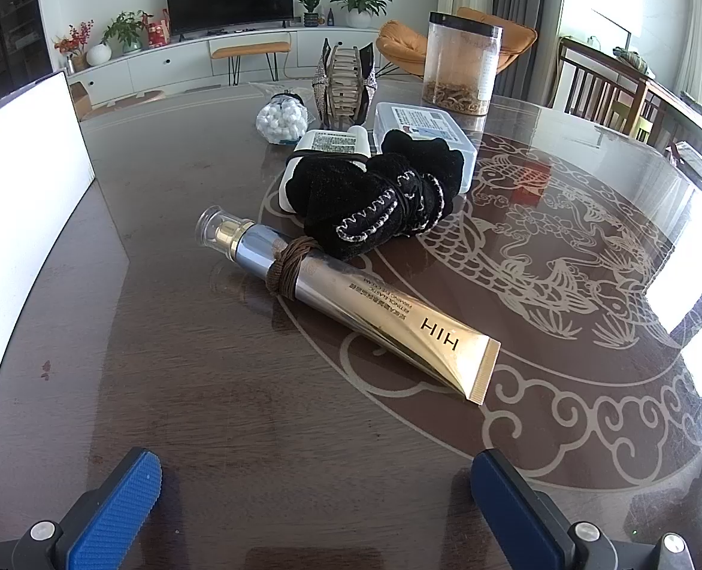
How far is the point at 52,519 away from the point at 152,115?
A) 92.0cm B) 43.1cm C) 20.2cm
B
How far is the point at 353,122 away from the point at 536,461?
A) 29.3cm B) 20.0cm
A
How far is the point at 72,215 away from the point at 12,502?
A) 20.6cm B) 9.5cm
A
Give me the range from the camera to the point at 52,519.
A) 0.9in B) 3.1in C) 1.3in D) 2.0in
B
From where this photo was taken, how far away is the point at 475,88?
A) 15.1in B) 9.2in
A
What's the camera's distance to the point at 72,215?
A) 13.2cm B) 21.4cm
B
